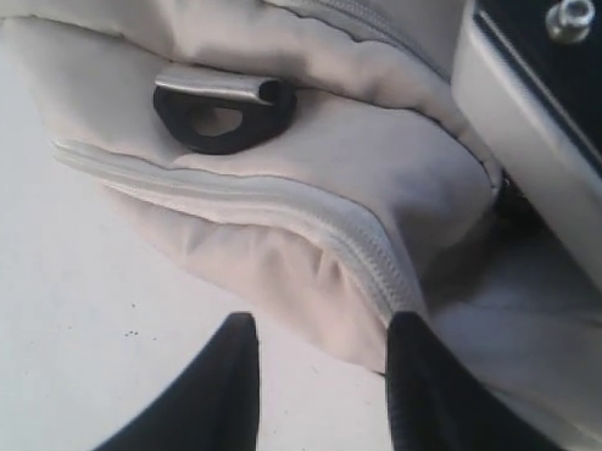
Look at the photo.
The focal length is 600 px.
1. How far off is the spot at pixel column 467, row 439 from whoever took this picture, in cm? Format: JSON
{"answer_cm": 7.5}
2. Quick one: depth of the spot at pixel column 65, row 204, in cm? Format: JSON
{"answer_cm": 40.7}
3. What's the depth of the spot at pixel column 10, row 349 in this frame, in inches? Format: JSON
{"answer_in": 16.1}
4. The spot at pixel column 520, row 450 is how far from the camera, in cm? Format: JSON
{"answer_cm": 7.2}
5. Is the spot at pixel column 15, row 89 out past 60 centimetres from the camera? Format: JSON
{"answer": false}
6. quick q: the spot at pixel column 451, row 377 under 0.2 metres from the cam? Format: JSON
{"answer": true}
